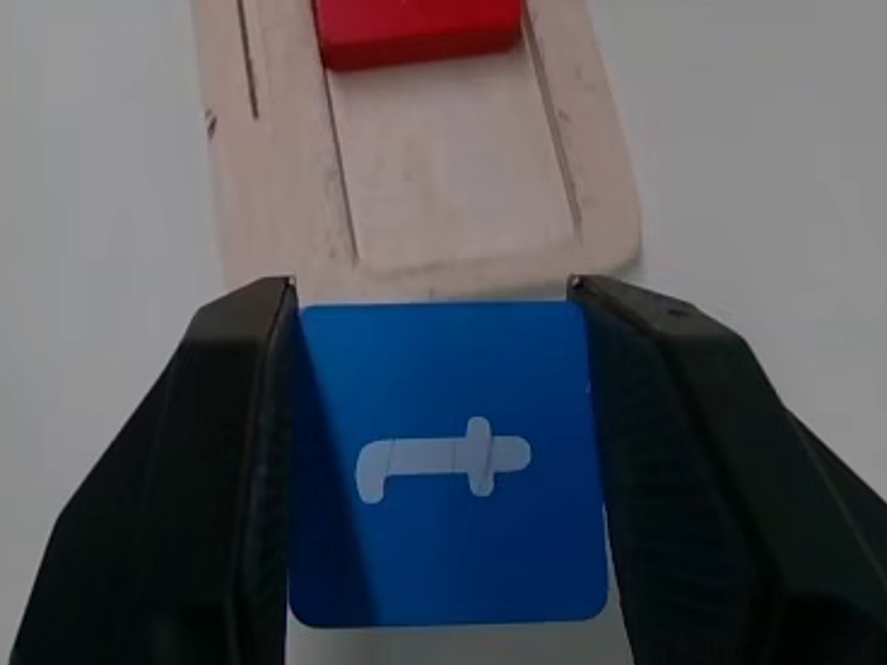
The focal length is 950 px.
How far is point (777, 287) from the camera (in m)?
0.139
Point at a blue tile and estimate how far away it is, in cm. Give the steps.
Position in the image: (444, 502)
Edges: (443, 304), (449, 622)
Apparent size = √((449 − 443)² + (622 − 304)²) = 318 px
Real size ≈ 3.0 cm
Distance = focal length × real size ÷ apparent size = 950 × 3.0 ÷ 318 = 9.0 cm
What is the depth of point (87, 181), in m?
0.147
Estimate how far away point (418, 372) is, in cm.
9.4
